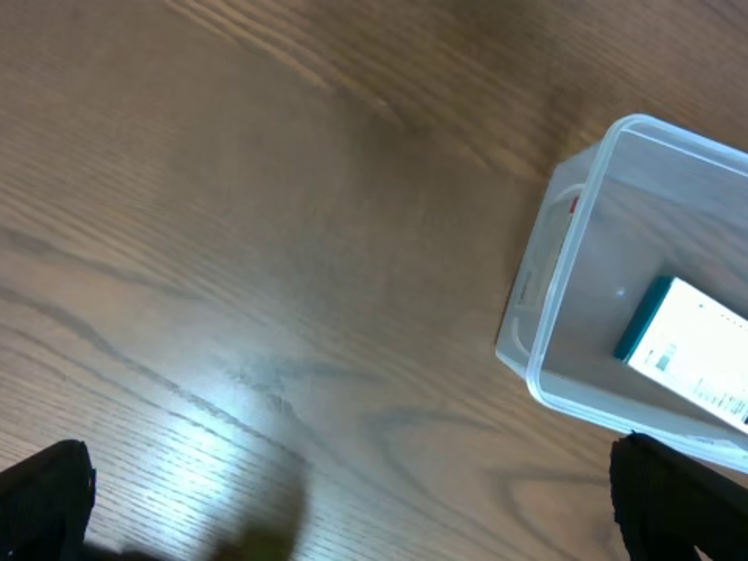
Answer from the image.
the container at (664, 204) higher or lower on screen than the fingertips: Higher.
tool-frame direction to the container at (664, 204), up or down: Down.
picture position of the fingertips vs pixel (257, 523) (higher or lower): Higher.
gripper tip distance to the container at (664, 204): 40 cm.
